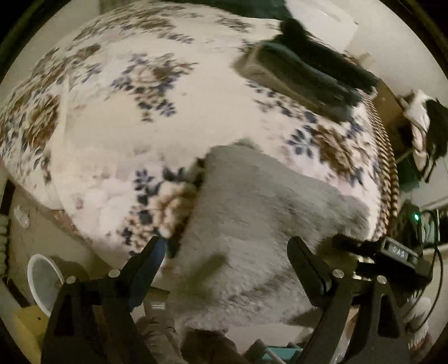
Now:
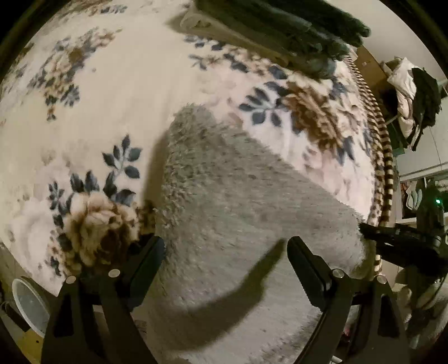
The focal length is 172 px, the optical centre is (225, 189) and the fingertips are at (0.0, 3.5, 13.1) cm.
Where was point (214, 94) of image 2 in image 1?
[271, 131]
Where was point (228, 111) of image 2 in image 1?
[280, 145]
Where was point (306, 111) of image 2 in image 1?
[329, 147]
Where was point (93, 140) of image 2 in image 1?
[189, 145]
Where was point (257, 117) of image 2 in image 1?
[297, 150]
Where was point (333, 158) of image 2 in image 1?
[346, 182]
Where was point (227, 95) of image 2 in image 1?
[279, 133]
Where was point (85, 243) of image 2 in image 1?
[167, 220]
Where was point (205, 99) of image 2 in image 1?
[266, 135]
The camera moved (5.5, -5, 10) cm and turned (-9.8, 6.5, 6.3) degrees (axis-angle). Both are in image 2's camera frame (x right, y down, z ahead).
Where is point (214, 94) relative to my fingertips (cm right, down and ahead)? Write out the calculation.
In image 1: (271, 131)
Lens distortion: too large to triangulate
Depth ≈ 19.9 cm
Right of the camera ≈ -1.5 cm
Down from the camera ≈ -12.4 cm
Offset = (right, down, depth) − fingertips = (-1.5, -12.4, 19.9) − (0.0, 3.5, 13.1) = (-1.5, -15.9, 6.8) cm
Between the fingers? no
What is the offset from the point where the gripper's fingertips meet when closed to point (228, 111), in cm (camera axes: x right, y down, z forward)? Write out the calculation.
In image 1: (280, 145)
Lens distortion: too large to triangulate
Depth ≈ 20.1 cm
Right of the camera ≈ 0.3 cm
Down from the camera ≈ -9.8 cm
Offset = (right, down, depth) − fingertips = (0.3, -9.8, 20.1) − (0.0, 3.5, 13.1) = (0.3, -13.3, 7.0) cm
Between the fingers? no
